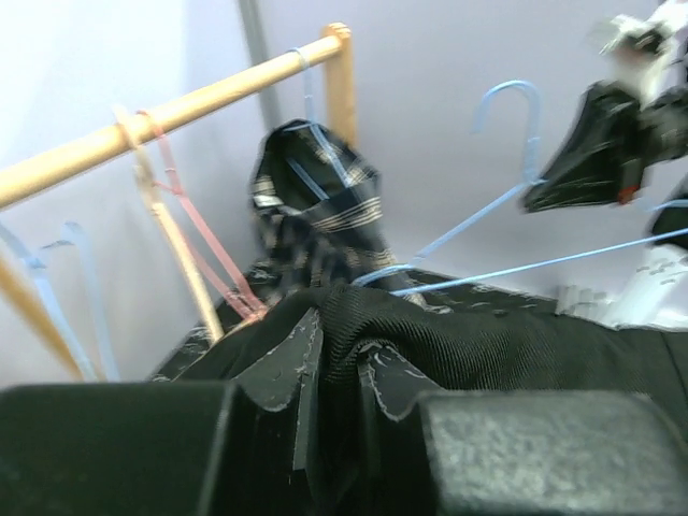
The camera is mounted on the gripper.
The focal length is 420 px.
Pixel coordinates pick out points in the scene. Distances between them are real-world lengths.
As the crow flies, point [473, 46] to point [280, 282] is 23 in.
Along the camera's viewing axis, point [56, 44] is 23 in out.
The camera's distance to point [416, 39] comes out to 30 in.
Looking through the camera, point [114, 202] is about 28 in away.
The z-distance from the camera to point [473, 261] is 40 in.
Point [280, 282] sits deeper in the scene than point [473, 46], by 7 in.
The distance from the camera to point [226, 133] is 36 in.
